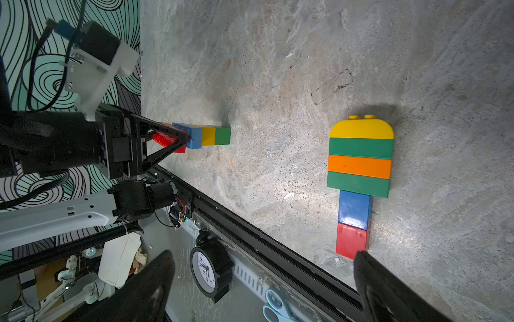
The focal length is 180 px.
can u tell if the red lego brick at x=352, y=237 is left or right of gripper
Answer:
right
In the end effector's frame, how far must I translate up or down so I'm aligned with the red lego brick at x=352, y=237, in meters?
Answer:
0.084 meters down
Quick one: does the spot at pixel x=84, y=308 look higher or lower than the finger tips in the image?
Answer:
lower
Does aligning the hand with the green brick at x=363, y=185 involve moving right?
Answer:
yes
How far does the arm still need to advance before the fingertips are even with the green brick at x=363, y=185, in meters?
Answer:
about 0.107 meters
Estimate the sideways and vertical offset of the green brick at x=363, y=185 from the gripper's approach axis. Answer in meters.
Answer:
0.111 meters right, 0.026 meters down
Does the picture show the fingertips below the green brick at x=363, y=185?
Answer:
yes
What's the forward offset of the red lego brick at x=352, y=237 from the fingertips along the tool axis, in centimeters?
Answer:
about 9.1 centimeters
